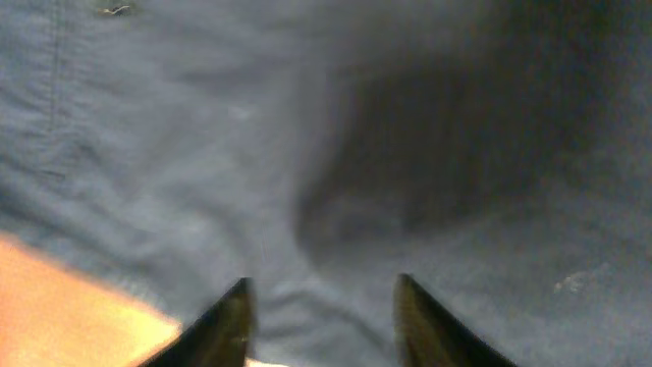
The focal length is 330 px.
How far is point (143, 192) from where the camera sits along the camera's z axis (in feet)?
0.49

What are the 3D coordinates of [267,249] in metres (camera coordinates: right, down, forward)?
(-0.023, 0.028, 0.139)

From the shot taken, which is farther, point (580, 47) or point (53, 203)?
point (53, 203)

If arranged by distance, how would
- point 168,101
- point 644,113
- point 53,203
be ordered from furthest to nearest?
1. point 53,203
2. point 168,101
3. point 644,113

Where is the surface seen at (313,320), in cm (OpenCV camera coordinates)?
(-0.4, 6.1, 14.4)

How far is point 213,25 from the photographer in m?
0.12

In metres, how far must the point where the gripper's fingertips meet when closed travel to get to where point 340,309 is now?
0.05

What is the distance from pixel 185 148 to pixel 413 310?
0.363 ft

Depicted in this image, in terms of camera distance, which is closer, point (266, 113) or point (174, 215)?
point (266, 113)

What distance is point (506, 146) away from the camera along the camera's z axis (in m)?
0.11

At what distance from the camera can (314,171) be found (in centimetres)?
12.7

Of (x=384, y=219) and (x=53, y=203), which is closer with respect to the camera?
(x=384, y=219)

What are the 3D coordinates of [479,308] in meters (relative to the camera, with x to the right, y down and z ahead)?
(0.060, 0.048, 0.126)

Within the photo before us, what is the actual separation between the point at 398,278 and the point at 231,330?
73mm

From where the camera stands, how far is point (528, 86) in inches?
4.26

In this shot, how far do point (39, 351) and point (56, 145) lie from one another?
0.415ft

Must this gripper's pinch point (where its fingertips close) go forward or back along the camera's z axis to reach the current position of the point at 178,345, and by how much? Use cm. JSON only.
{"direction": "back", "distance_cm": 3.2}

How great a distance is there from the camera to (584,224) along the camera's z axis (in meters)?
0.11

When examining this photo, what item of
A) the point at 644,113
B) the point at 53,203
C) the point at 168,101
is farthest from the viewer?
the point at 53,203

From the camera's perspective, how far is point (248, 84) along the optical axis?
4.97 inches

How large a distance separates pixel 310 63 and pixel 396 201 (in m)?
0.06

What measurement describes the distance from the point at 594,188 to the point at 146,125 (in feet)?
0.56

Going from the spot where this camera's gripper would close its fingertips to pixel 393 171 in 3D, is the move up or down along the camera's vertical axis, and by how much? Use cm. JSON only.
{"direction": "up", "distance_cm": 3.9}

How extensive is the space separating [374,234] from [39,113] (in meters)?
0.16

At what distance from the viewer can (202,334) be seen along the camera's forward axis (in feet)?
0.22

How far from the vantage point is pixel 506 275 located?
122 millimetres

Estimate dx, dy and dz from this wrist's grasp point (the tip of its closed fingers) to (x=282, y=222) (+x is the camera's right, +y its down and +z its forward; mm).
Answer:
(-16, -18, 40)
